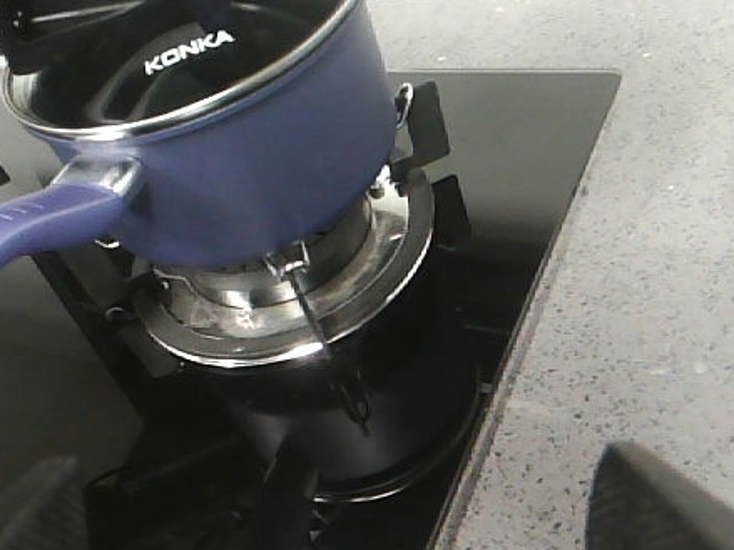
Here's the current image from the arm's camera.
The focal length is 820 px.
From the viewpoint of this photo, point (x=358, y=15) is fourteen inches away.
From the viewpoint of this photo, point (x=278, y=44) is thirteen inches away.
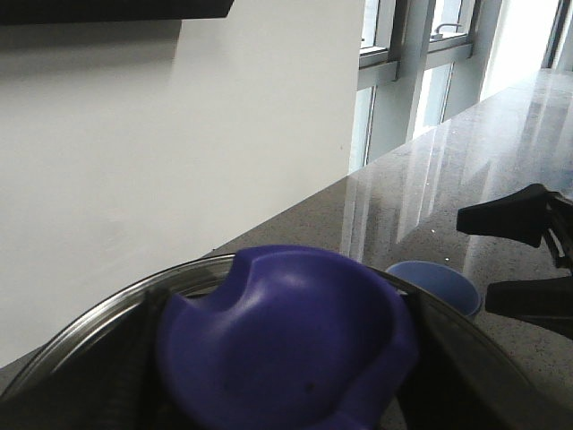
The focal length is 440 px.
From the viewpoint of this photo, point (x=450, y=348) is four inches away.
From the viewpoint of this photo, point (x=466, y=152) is forty inches away.
